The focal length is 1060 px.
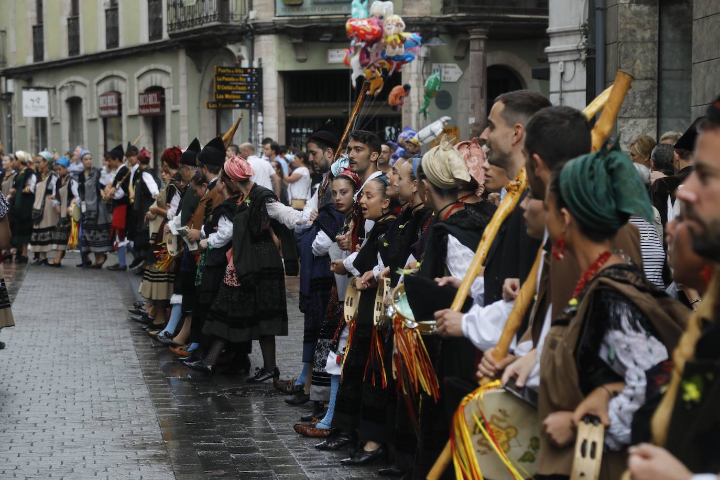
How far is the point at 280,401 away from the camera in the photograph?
337 inches

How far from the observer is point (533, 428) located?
359 cm

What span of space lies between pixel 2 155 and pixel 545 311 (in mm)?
22064

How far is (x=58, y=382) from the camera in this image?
30.2 feet

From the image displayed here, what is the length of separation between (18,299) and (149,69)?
2052 cm

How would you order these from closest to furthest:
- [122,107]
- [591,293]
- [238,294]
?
1. [591,293]
2. [238,294]
3. [122,107]

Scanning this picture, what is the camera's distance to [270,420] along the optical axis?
784 centimetres

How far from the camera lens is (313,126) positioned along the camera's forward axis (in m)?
29.5

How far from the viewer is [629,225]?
3.89m

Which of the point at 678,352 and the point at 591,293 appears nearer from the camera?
the point at 678,352

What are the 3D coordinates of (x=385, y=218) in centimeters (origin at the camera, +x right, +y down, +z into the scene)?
(17, -14, 684)

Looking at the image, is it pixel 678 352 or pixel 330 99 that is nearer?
pixel 678 352

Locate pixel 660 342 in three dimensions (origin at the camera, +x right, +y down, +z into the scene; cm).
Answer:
(89, 30, 314)

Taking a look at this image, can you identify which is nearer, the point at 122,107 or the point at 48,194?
the point at 48,194

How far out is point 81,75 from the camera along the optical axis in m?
39.1

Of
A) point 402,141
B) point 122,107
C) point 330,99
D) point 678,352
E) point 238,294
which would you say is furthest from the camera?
point 122,107

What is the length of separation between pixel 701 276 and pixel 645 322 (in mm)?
388

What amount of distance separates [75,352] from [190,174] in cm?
222

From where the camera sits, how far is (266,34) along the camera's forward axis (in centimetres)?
2878

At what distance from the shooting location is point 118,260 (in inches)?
800

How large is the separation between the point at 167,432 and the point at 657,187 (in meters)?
3.86

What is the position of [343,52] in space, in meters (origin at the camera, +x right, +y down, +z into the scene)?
(-0.44, -5.05, 28.44)

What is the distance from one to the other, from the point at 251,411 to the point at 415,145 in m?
9.10
